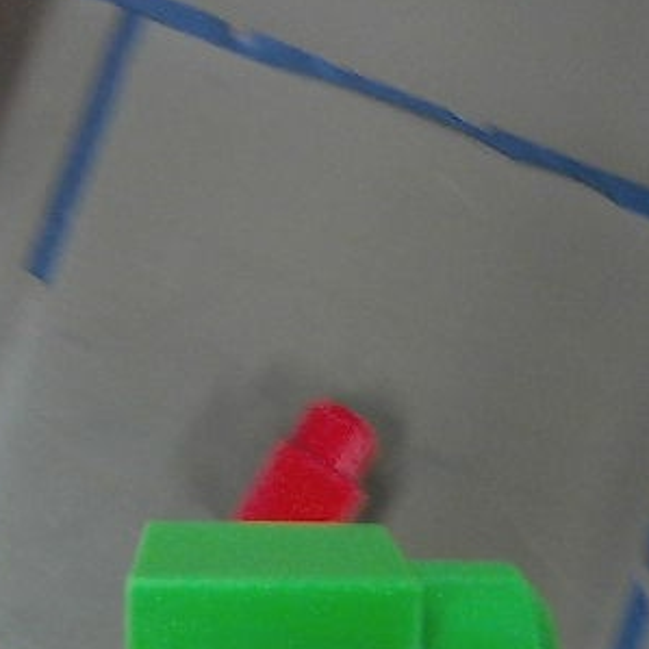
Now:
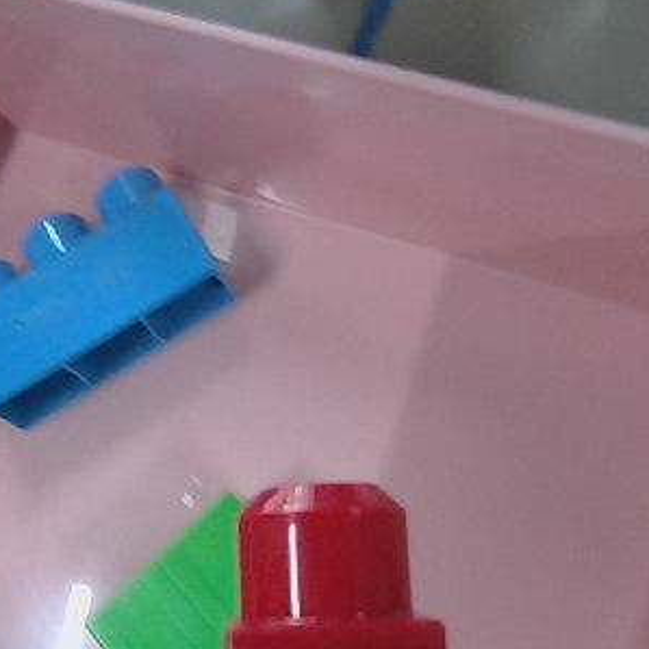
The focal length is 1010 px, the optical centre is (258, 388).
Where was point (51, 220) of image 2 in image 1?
out of view
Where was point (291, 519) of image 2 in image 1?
moved
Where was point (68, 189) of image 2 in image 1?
out of view
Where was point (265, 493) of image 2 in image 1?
moved
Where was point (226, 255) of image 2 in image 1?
out of view
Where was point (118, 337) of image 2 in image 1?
out of view
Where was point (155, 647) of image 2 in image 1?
out of view
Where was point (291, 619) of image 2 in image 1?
moved
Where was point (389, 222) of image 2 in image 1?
out of view
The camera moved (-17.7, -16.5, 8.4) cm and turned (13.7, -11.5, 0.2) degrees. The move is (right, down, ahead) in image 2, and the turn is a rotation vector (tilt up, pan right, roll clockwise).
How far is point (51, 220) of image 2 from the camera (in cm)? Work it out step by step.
Same point in image 1: out of view, so can't triangulate
Estimated depth ~ 36.8 cm
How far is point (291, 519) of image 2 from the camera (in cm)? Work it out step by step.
Same point in image 1: it moved, so can't triangulate
Estimated depth ~ 15.0 cm
